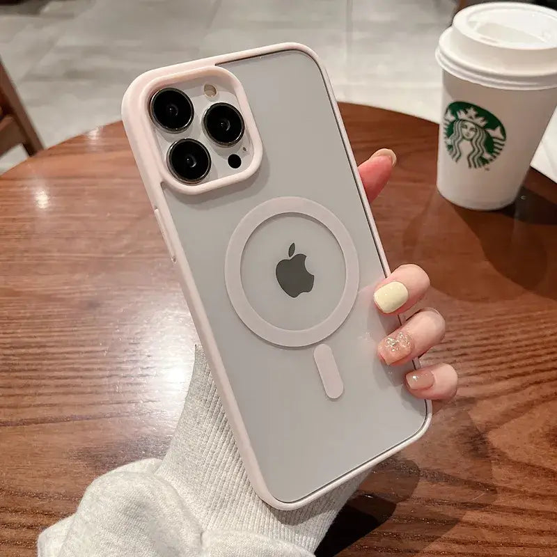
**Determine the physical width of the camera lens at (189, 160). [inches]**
0.6 inches

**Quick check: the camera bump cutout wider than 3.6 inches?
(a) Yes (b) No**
(b)

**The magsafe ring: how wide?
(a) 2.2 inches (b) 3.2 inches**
(a)

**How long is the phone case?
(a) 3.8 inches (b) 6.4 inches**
(b)

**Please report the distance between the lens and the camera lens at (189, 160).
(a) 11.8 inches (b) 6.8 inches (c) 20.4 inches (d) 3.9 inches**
(a)

